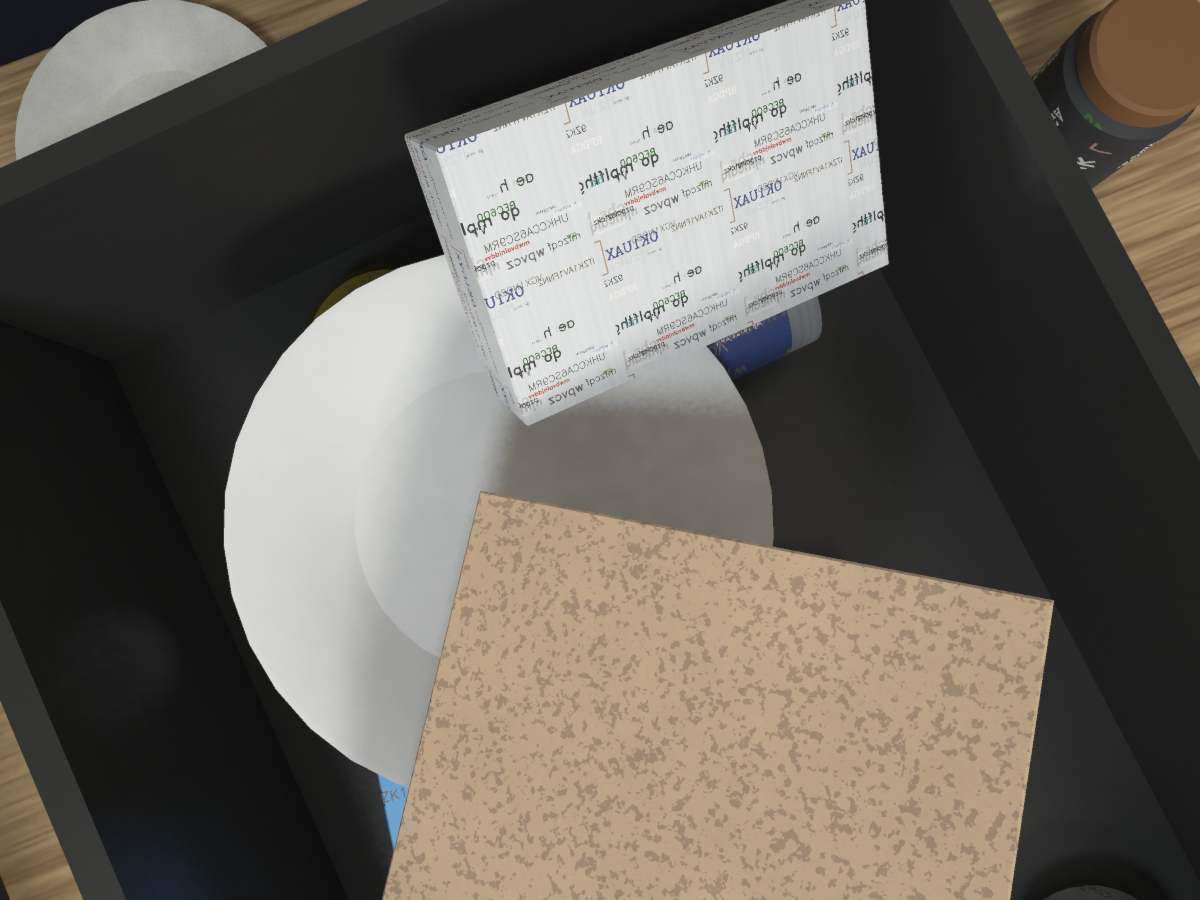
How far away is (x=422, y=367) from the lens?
0.39 meters

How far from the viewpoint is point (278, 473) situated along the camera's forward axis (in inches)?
14.30

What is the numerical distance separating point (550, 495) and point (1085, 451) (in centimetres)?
21.6

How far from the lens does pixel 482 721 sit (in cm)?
30.7

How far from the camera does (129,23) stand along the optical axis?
49.6cm

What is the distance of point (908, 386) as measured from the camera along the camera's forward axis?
1.609 ft

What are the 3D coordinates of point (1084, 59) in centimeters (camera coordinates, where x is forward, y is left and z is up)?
(41.2, -20.7, 16.7)

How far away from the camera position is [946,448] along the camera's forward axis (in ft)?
1.60

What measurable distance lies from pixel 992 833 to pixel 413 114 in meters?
0.33

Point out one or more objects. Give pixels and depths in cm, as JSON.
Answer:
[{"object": "jar", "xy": [1123, 81], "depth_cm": 40.4}]

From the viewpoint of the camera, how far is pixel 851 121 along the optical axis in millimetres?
356

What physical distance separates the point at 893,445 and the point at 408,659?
0.26 metres

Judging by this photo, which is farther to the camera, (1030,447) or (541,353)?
(1030,447)

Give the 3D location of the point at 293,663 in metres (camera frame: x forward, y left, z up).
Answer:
(0.353, 0.112, -0.078)

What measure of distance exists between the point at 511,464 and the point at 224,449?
17.9 centimetres

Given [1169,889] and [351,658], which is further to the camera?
[1169,889]

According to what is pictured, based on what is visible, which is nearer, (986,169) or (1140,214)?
(986,169)

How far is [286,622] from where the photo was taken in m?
0.36
